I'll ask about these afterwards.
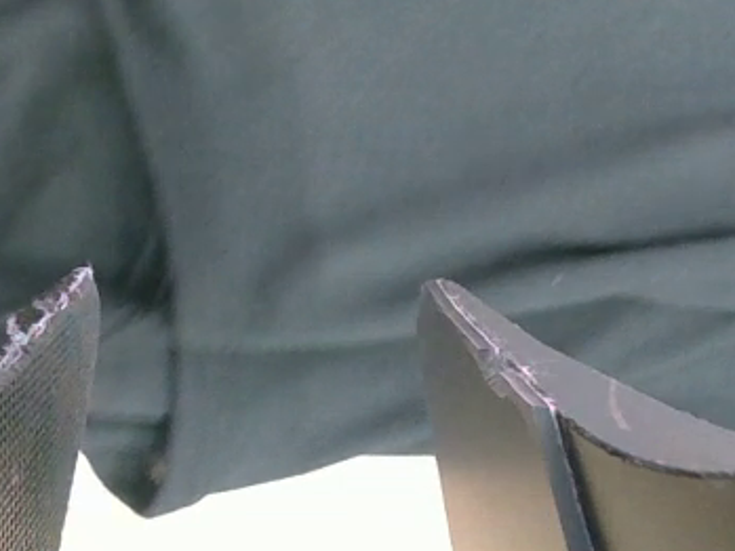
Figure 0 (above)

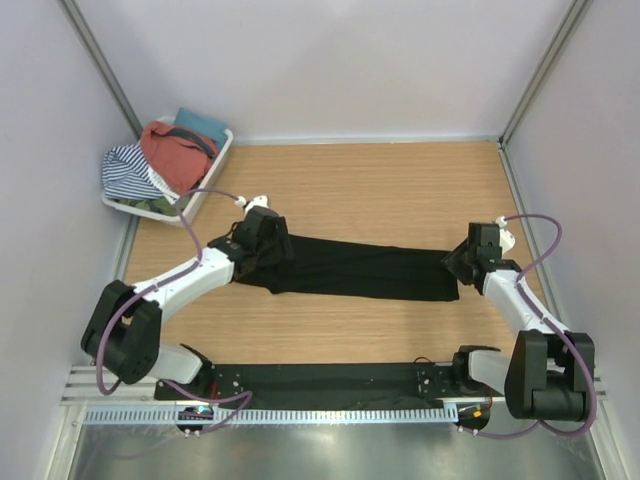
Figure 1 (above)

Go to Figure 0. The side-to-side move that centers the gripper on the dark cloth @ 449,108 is 5.3 centimeters right.
